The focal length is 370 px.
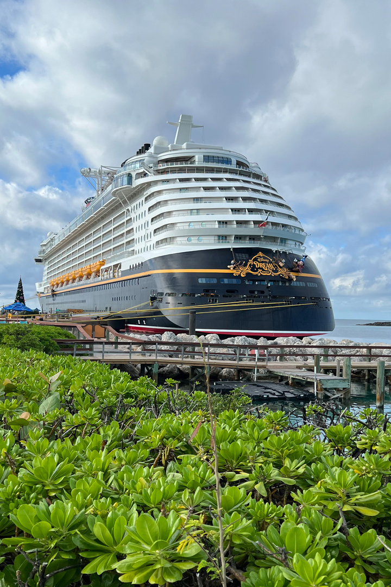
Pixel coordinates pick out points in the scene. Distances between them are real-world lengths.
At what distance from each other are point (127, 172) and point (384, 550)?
111 ft

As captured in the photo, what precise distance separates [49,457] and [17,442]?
41.5 inches

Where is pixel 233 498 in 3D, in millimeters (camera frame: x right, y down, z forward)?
(141, 753, 1364)

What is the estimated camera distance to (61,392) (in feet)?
11.8

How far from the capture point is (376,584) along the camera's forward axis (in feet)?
3.18

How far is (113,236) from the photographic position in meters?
37.5

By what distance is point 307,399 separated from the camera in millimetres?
14000

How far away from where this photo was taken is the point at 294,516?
1343 mm

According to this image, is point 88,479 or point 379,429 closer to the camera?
point 88,479

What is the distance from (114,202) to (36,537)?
36.6 meters

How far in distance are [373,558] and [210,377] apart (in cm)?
1680

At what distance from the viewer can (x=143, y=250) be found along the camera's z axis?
97.6ft

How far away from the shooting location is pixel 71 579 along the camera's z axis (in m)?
1.31

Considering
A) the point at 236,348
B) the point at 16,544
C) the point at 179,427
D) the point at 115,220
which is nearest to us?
the point at 16,544

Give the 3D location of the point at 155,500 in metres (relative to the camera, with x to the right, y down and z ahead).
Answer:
(-0.15, 0.77, 1.38)

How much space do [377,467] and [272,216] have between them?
984 inches

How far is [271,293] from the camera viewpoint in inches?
912

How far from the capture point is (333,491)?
5.11 ft

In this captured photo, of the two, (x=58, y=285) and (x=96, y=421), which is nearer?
(x=96, y=421)

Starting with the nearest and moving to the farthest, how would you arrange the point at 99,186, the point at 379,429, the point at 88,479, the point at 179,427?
1. the point at 88,479
2. the point at 179,427
3. the point at 379,429
4. the point at 99,186

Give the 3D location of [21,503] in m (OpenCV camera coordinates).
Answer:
(-0.69, 0.84, 1.48)

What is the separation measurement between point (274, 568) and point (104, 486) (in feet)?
2.49

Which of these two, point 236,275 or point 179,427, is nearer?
point 179,427
